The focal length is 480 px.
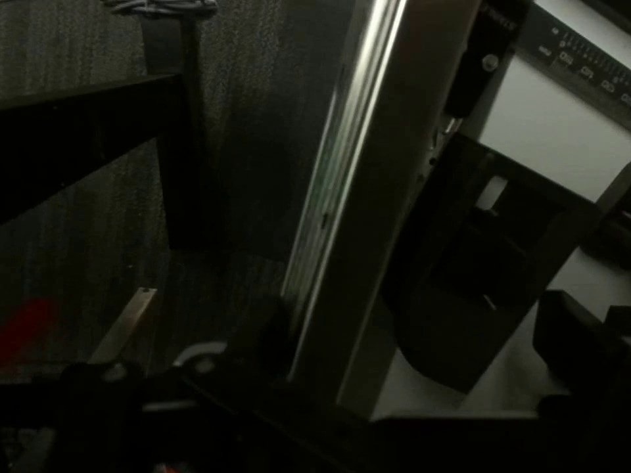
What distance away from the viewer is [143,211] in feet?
3.355

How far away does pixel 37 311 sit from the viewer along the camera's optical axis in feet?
1.213

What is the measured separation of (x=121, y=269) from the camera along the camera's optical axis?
1.074 metres

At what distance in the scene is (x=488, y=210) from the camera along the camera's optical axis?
6.59 inches

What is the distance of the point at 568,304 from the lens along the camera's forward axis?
0.468ft

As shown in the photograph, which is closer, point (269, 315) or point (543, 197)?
point (269, 315)

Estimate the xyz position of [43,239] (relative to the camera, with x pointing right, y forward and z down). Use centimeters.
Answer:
(-59.1, 104.9, 0.7)

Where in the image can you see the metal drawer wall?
[348,249]

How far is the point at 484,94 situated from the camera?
18.2cm

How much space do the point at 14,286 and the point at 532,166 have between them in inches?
46.81

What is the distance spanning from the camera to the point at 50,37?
0.910 m

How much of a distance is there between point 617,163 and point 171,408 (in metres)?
0.189

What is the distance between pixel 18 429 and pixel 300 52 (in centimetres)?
79.4

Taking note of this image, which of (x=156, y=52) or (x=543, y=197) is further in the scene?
(x=156, y=52)

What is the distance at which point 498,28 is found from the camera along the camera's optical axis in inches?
6.64

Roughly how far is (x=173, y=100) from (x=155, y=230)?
0.329 metres

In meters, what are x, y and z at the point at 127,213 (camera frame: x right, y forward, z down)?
(-0.397, 1.024, -0.049)

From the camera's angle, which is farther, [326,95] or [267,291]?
[267,291]
